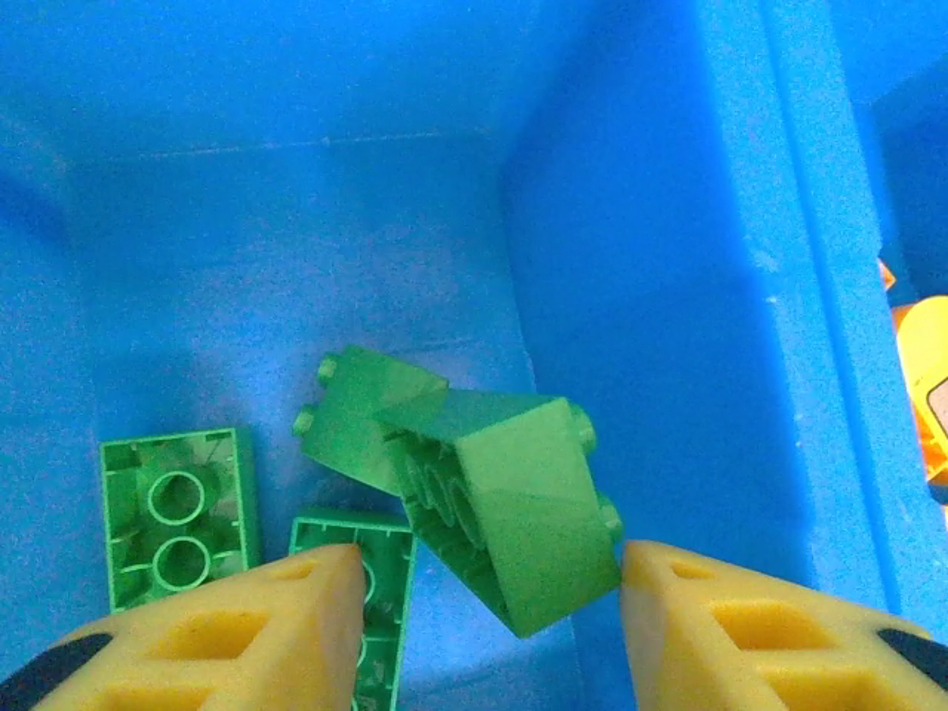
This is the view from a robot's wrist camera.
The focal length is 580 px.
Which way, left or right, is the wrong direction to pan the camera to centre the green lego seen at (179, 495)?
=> right
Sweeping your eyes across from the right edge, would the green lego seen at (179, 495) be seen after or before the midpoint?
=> after
